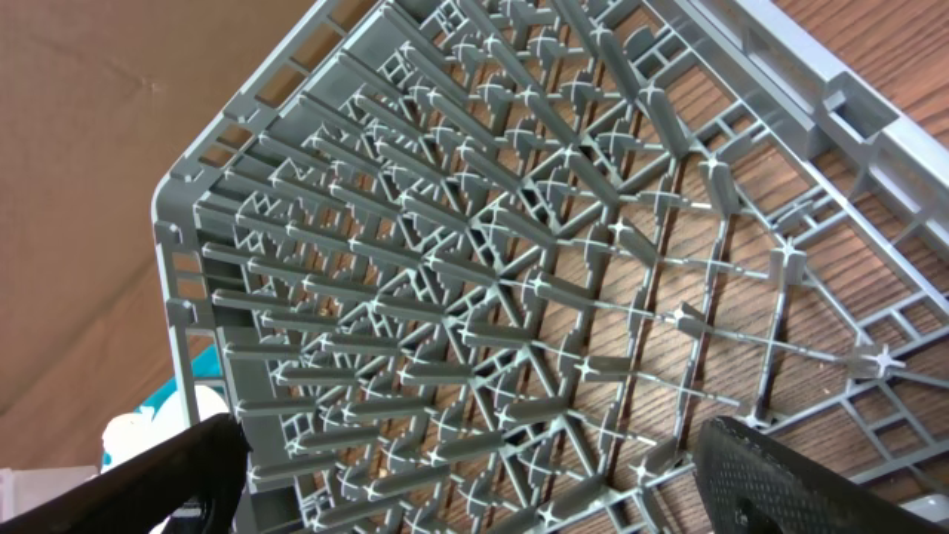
[request] Can you tell me the distance from the gripper's fingers to the grey rack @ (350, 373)? Answer in cm. Number only.
[reply] 33.8
